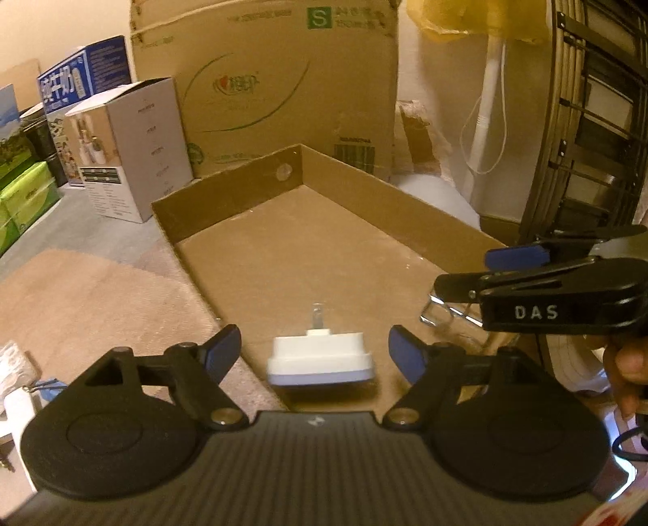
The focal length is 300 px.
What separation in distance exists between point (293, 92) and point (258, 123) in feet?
0.225

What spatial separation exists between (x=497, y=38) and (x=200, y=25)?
0.681m

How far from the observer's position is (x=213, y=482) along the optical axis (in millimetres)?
40

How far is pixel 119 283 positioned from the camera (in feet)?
0.959

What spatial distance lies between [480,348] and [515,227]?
1.095 meters

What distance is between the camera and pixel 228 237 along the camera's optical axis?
0.343 m

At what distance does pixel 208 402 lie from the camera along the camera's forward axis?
0.064m

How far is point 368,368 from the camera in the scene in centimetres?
16.9

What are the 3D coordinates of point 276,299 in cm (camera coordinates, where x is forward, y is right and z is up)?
(27.5, -3.6, -4.0)

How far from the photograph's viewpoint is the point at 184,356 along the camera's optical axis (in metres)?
0.089

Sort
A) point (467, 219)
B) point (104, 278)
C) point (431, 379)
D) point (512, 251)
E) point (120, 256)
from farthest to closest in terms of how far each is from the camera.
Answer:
point (467, 219)
point (120, 256)
point (104, 278)
point (512, 251)
point (431, 379)

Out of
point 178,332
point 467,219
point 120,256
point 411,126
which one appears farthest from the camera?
point 411,126

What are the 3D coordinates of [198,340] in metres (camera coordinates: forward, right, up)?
(0.243, -0.102, -0.073)

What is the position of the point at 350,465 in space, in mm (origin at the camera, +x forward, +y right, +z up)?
(46, 7, -39)

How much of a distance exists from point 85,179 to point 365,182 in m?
0.415

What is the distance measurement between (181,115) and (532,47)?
40.31 inches

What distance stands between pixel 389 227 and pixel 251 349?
0.196 m

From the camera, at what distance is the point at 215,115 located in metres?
0.385

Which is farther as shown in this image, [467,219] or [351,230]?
[467,219]

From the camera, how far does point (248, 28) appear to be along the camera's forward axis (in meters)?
0.289

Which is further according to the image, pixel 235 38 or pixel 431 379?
pixel 235 38

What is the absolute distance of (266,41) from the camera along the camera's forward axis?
11.70 inches

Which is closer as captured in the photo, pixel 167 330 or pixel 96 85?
pixel 167 330
